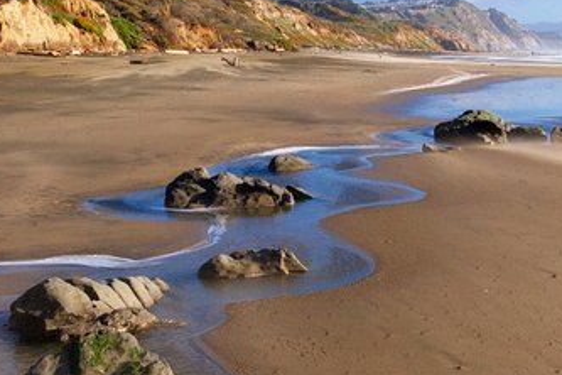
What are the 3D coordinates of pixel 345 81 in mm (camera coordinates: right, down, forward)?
(2667, -4326, 28877)

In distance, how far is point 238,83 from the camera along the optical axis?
2566 cm

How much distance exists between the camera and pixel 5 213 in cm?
817

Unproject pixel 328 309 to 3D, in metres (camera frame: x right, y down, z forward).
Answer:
(0.35, 0.89, 5.14)

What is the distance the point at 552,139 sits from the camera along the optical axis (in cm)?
1317

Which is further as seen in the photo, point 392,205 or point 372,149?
point 372,149

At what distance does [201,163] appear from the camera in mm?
11694

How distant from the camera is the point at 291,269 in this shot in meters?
6.00

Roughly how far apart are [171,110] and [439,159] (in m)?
8.61

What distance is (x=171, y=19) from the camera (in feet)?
173

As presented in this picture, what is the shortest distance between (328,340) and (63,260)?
294 cm

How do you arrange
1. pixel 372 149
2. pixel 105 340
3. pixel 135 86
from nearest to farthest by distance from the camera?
pixel 105 340 → pixel 372 149 → pixel 135 86

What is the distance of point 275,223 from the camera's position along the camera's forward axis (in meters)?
7.85

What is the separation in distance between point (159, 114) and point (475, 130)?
25.1ft

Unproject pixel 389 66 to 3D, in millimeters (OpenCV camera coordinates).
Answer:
(6651, -7426, 42805)

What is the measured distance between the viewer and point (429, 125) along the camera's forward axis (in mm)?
16445

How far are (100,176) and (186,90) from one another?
41.6 feet

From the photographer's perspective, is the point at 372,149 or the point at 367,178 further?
the point at 372,149

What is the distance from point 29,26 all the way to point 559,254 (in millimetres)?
34143

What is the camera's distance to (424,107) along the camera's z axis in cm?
2103

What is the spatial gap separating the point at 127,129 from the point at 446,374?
11535 millimetres

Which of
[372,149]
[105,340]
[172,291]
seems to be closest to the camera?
[105,340]

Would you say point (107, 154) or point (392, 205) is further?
point (107, 154)
